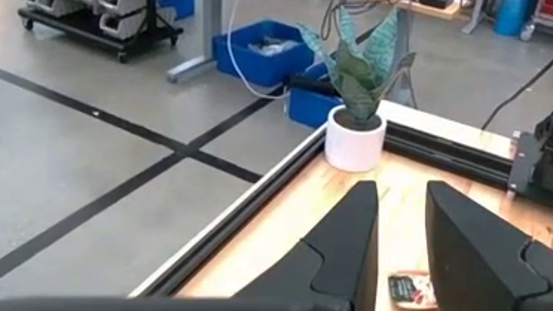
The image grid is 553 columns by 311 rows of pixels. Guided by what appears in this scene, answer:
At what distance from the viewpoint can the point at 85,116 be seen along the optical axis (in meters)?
2.593

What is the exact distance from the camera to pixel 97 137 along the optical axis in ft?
7.955

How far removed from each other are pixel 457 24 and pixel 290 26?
198.7 centimetres

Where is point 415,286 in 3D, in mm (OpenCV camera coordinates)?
(166, 156, 564)

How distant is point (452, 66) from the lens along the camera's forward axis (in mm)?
3496

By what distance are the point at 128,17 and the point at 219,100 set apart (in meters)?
0.842

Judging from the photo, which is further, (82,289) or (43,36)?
(43,36)

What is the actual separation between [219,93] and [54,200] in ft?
3.678

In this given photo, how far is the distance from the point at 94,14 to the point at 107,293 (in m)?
2.261

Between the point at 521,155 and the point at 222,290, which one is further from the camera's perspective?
the point at 521,155

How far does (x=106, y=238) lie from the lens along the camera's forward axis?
1.863 meters

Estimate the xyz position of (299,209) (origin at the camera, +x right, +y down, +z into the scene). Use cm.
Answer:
(3.6, 7.5, 69.0)

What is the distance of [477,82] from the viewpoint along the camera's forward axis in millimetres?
3255

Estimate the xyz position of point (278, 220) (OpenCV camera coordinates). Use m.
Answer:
(0.007, 0.088, 0.668)

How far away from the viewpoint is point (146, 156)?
7.570ft

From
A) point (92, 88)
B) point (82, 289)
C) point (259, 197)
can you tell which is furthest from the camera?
point (92, 88)

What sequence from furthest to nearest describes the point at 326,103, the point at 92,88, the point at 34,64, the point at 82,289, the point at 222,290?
1. the point at 34,64
2. the point at 92,88
3. the point at 326,103
4. the point at 82,289
5. the point at 222,290

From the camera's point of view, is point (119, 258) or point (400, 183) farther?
point (119, 258)

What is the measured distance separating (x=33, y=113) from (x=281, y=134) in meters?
1.218

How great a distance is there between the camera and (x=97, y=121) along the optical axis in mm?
2556

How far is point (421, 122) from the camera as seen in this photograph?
2.960 feet

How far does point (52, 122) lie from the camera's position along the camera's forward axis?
252.4 centimetres

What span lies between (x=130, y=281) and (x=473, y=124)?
2044mm
